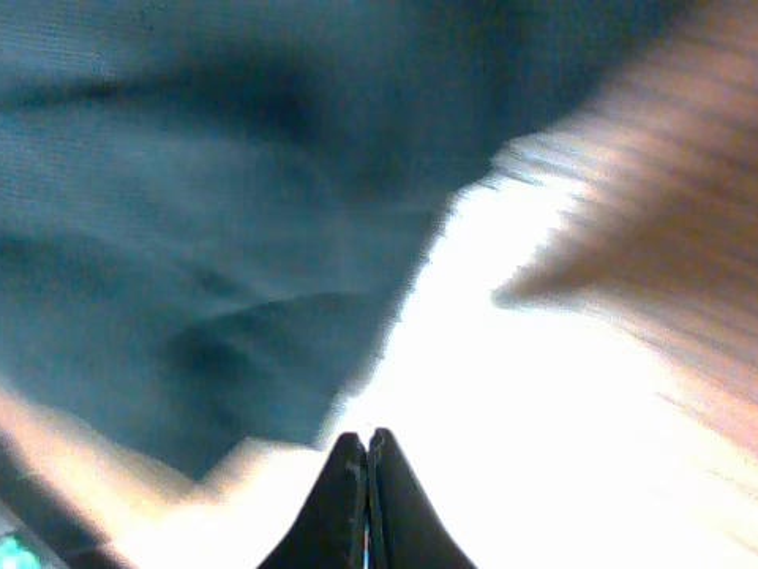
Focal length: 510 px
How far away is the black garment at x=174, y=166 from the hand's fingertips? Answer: about 3.5 in
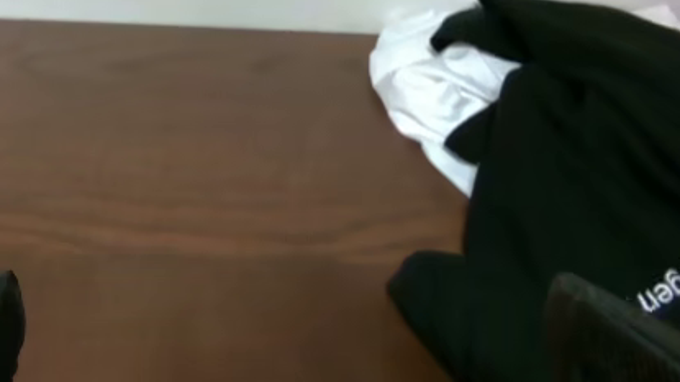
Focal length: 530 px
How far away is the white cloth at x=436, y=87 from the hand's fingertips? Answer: about 15.4 in
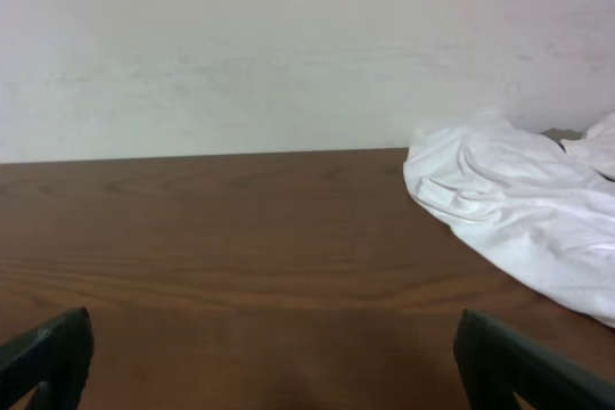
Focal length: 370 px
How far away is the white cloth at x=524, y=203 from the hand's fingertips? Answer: about 14.7 in
